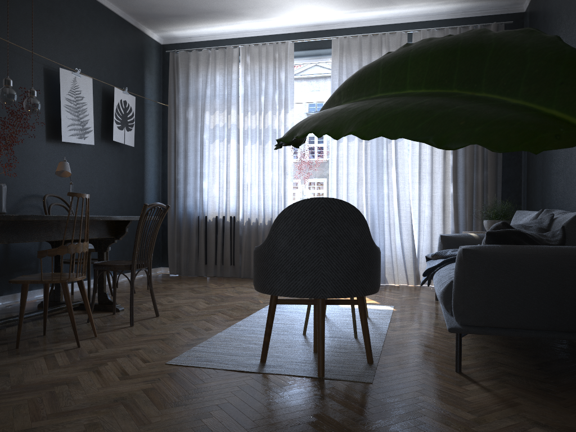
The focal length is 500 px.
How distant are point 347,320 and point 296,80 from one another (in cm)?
367

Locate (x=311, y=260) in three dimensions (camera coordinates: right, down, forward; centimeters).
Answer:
(11, 16, 224)

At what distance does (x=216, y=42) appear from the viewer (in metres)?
6.23

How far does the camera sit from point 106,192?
5.32 metres

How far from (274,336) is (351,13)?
4.01m

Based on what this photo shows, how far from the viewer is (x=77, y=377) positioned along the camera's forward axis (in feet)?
7.27

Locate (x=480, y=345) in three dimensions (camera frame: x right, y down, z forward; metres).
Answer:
(1.10, 0.69, 2.84)

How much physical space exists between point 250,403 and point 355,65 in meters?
4.55

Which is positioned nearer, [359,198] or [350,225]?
[350,225]

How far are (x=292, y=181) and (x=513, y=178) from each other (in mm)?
2427

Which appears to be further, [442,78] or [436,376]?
[436,376]

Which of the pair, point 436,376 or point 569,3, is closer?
point 436,376

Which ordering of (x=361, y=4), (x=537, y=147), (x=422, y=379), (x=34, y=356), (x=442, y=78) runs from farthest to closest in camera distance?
1. (x=361, y=4)
2. (x=34, y=356)
3. (x=422, y=379)
4. (x=442, y=78)
5. (x=537, y=147)

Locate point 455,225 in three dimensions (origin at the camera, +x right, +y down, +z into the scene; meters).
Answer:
(1.79, 0.02, 5.31)

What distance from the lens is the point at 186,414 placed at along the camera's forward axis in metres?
1.81

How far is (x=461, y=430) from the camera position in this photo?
1.69 metres

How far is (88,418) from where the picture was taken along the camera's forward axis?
1768mm

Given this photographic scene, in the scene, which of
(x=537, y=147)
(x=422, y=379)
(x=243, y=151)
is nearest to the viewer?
(x=537, y=147)

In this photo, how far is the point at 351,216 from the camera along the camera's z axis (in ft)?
7.33

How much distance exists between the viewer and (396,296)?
4664 mm

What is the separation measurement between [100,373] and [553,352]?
2.33 meters

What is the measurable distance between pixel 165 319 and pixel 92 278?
198 centimetres

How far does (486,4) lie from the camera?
5283mm
